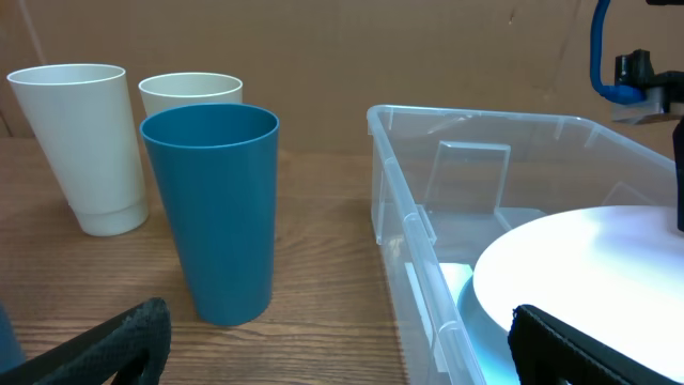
Operator: For the container at [481, 170], what's the left/right correction for the gripper? (Unit: inches) Roughly is fine. Answer in a sentence.
Robot: The lateral shift required before the jaws line up with the container at [481, 170] is 7 inches right.
Operator: Report the depth value at the container at [481, 170]. (Unit: inches) Roughly is fine. Answer in a sentence.
Robot: Relative to the camera, the container at [481, 170] sits at a depth of 18 inches.
